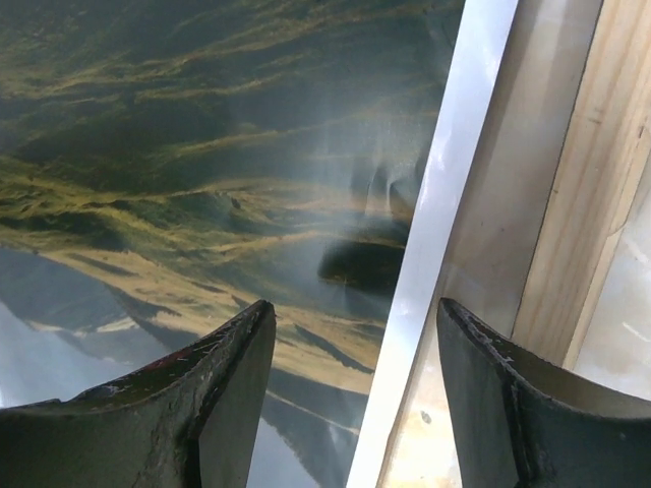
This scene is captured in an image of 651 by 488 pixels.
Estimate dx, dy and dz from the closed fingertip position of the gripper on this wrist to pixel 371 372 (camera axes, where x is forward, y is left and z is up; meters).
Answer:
(0.021, -0.008, -0.028)

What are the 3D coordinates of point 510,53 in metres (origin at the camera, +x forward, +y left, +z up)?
(0.111, -0.048, 0.050)

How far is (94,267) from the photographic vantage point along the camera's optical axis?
0.238 m

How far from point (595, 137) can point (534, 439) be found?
81mm

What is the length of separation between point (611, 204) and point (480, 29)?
0.191 ft

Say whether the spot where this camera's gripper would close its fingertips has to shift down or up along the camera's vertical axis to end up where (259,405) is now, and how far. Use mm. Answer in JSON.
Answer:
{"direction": "down", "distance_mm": 25}

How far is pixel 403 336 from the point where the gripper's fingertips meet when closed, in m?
0.023

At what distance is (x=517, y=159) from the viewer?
11.8 cm

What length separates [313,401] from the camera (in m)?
0.190

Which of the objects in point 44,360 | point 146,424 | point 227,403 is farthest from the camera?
point 44,360

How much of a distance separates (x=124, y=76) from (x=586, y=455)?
19.5 cm

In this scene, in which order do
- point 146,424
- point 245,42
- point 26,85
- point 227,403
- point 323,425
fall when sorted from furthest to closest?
point 26,85, point 323,425, point 245,42, point 227,403, point 146,424

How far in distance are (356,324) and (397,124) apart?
0.075 metres

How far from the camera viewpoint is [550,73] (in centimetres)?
10.7

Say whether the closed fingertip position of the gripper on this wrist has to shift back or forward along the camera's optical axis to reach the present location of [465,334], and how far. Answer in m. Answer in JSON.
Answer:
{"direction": "back", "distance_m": 0.039}

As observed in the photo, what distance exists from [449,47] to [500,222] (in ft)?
0.169

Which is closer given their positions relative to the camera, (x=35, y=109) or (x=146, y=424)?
(x=146, y=424)

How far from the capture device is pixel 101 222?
0.221 metres

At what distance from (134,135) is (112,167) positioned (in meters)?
0.024

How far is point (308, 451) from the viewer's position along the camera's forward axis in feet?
0.665

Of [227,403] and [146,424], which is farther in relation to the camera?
[227,403]

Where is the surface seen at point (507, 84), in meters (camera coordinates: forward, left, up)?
(0.113, -0.049, 0.043)

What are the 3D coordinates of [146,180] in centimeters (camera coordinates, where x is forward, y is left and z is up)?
(19.5, 7.5, 2.7)

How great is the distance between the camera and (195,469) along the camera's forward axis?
3.18 inches

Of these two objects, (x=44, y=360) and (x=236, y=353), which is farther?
(x=44, y=360)

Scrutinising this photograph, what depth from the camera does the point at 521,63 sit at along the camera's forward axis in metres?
0.110

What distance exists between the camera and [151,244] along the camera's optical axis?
20.8cm
